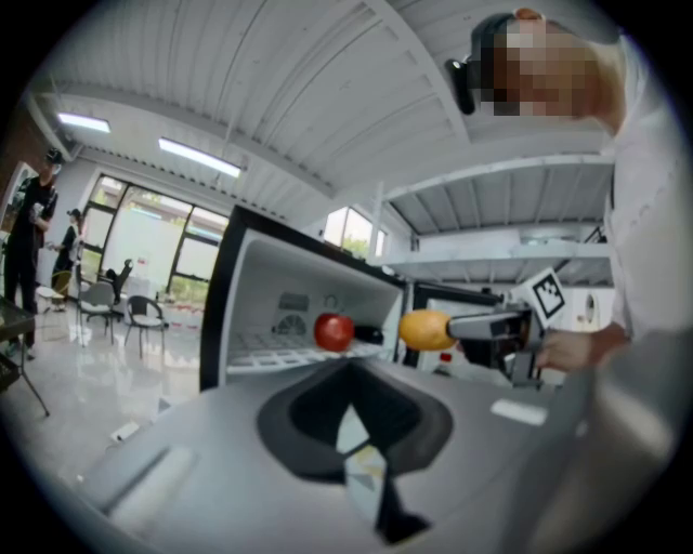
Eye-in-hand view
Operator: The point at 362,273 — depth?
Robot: 30.0 cm
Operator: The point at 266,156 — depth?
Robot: 167.9 cm
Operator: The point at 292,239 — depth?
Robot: 20.2 cm
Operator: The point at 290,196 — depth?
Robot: 279.8 cm
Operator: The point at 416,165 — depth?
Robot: 164.3 cm
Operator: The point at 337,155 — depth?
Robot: 178.0 cm
